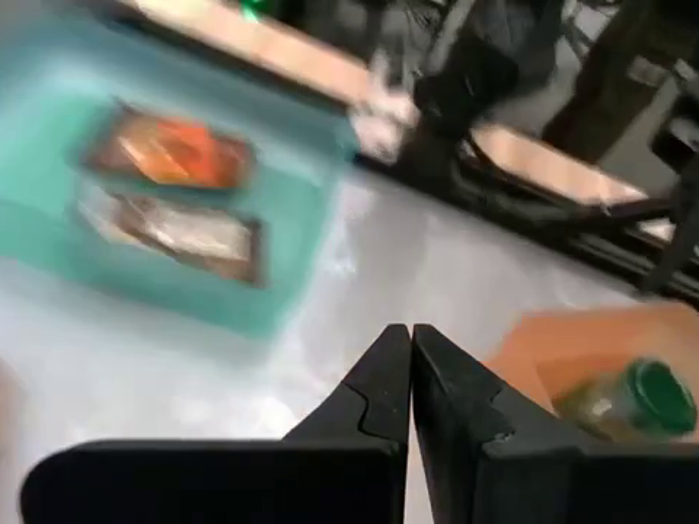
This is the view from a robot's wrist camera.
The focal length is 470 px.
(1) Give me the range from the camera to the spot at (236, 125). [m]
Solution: About 0.410 m.
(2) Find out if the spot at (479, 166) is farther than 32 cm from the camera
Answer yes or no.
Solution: yes
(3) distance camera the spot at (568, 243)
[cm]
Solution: Around 43.6 cm.
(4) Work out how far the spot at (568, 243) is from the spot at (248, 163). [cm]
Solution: Just about 30.0 cm.
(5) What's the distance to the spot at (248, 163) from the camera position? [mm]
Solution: 385 mm from the camera.
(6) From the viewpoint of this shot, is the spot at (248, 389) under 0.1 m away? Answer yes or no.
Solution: no
